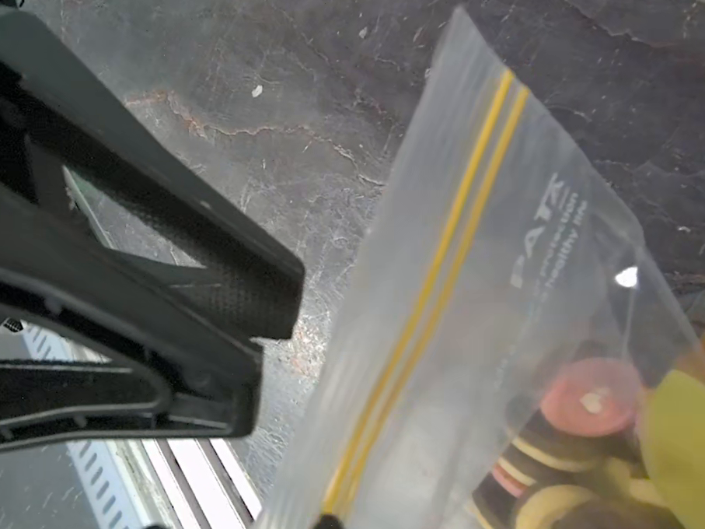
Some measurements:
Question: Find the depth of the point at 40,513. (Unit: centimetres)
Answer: 36.8 centimetres.

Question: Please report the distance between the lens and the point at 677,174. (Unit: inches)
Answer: 9.0 inches.

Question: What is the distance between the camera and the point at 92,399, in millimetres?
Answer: 95 millimetres.

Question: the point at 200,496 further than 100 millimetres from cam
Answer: Yes.

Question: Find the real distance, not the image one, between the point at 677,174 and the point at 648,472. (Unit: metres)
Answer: 0.103 metres.

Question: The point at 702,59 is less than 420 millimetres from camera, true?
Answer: Yes.

